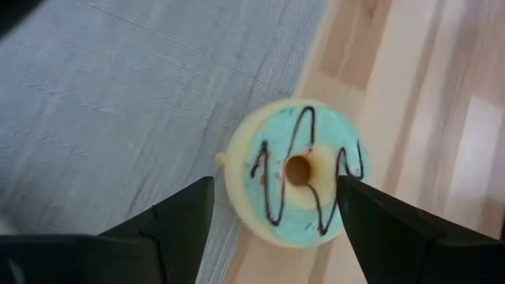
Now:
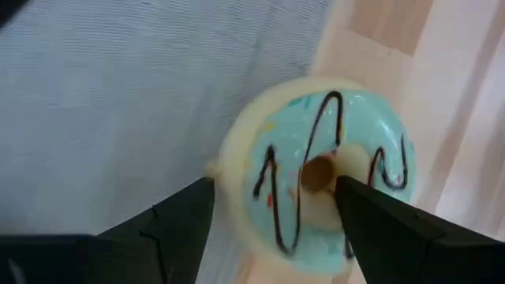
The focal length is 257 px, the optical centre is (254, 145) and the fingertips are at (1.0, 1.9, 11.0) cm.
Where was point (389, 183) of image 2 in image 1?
[350, 173]
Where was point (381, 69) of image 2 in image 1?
[343, 99]
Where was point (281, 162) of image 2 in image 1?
[271, 153]
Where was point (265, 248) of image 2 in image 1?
[257, 219]
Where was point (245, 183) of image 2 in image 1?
[245, 166]
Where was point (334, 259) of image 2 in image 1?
[309, 232]
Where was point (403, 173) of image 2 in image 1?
[360, 168]
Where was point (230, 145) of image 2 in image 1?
[235, 140]
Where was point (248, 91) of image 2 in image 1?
[248, 109]
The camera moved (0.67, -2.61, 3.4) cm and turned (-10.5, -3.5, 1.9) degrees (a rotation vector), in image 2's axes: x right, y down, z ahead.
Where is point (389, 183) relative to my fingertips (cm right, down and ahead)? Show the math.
Same point in image 1: (350, 173)
Lens distortion: small
Without the rotation = (350, 173) rotated by (10.5, 3.5, -1.9) degrees = (368, 122)
Disparity in y = 122 − 183 = -61 px
Pixels from centre = 122 − 145 = -23 px
Depth = (focal length × move down − pixels from centre × move ahead) ÷ disparity = (257 × (-2.61) − (-23) × 3.4) ÷ (-61) = (-670.77 − (-78.2)) ÷ (-61) = -592.57 ÷ (-61) = 9.7 cm
Right of the camera = (x − centre x) × depth ÷ focal length = (389 − 254) × 9.7 ÷ 257 = 5.1 cm
Down from the camera = (y − centre y) × depth ÷ focal length = (183 − 145) × 9.7 ÷ 257 = 1.4 cm
Offset = (right, down, depth) − fingertips = (5.1, 1.4, 9.7) − (1.0, 1.9, 11.0) = (4.1, -0.5, -1.3) cm
Between the fingers? maybe
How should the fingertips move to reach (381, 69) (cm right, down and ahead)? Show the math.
Same point in image 1: (343, 99)
Lens distortion: small
Without the rotation = (343, 99) rotated by (10.5, 3.5, -1.9) degrees = (364, 43)
Disparity in y = 43 − 69 = -26 px
Pixels from centre = 43 − 145 = -102 px
Depth = (focal length × move down − pixels from centre × move ahead) ÷ disparity = (257 × (-2.61) − (-102) × 3.4) ÷ (-26) = (-670.77 − (-346.8)) ÷ (-26) = -323.97 ÷ (-26) = 12.5 cm
Right of the camera = (x − centre x) × depth ÷ focal length = (381 − 254) × 12.5 ÷ 257 = 6.2 cm
Down from the camera = (y − centre y) × depth ÷ focal length = (69 − 145) × 12.5 ÷ 257 = -3.7 cm
Offset = (right, down, depth) − fingertips = (6.2, -3.7, 12.5) − (1.0, 1.9, 11.0) = (5.2, -5.6, 1.5) cm
Between the fingers? no
